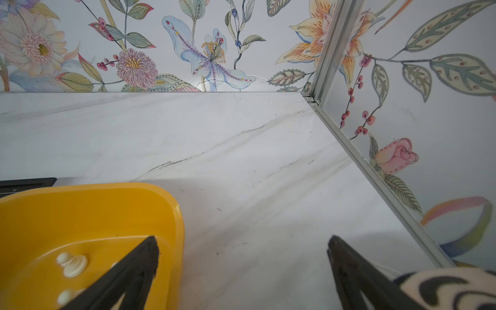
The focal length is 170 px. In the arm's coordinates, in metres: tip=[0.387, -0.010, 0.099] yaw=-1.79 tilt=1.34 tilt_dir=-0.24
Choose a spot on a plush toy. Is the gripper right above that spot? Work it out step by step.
Plush toy: pixel (442, 290)
Spot straight below the gripper: (234, 290)
Error right in the picture: about 0.116 m
Error up in the picture: about -0.015 m
Picture right, in the arm's axes = (cos(yaw), sin(yaw)) = (cos(-1.79), sin(-1.79)) = (-0.217, -0.976)
Picture up, in the arm's axes = (-sin(yaw), cos(yaw)) = (0.976, -0.217)
Move = error right * picture right + error up * picture up = 0.116 * (-0.217, -0.976) + (-0.015) * (0.976, -0.217) = (-0.040, -0.110) m
Goal = tip + move = (0.387, -0.010) + (-0.040, -0.110) = (0.347, -0.120) m
Distance to move = sqrt((-0.040)^2 + (-0.110)^2) = 0.117 m
Lined up (within 0.02 m)? 0.117 >= 0.02, so no
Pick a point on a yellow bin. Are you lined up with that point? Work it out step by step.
Yellow bin: pixel (80, 204)
Spot straight below the gripper: (234, 290)
Error right in the picture: about -0.132 m
Error up in the picture: about 0.044 m
Picture right, in the arm's axes = (cos(yaw), sin(yaw)) = (cos(-1.79), sin(-1.79)) = (-0.217, -0.976)
Picture up, in the arm's axes = (-sin(yaw), cos(yaw)) = (0.976, -0.217)
Move = error right * picture right + error up * picture up = -0.132 * (-0.217, -0.976) + 0.044 * (0.976, -0.217) = (0.072, 0.119) m
Goal = tip + move = (0.387, -0.010) + (0.072, 0.119) = (0.459, 0.109) m
Distance to move = sqrt(0.072^2 + 0.119^2) = 0.139 m
Lined up (within 0.02 m)? 0.139 >= 0.02, so no
